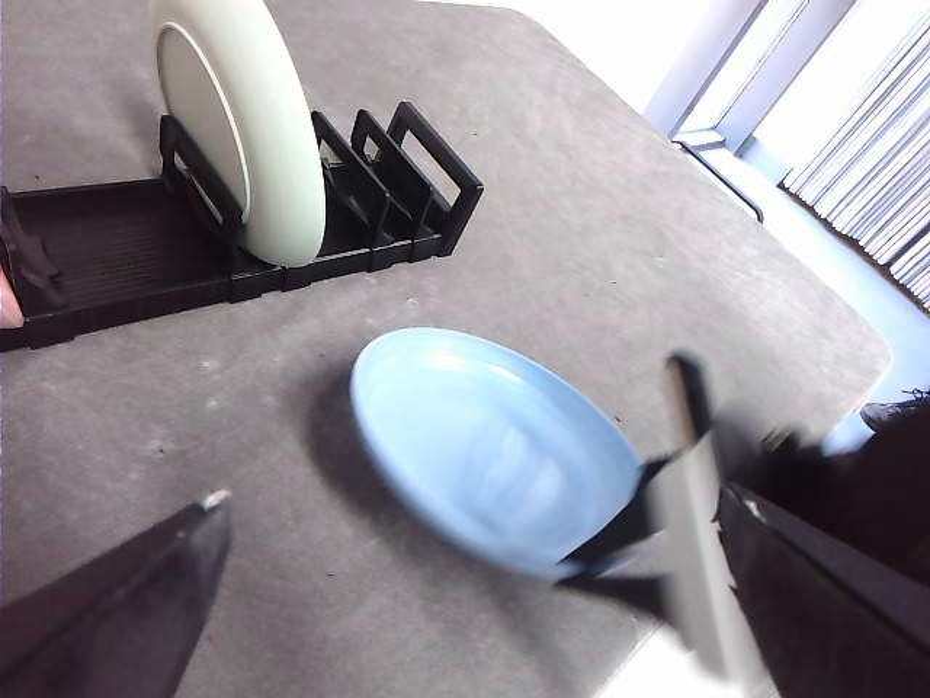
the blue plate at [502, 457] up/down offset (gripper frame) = 16 cm down.
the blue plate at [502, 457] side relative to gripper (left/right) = Right.
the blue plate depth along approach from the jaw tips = 30 cm.
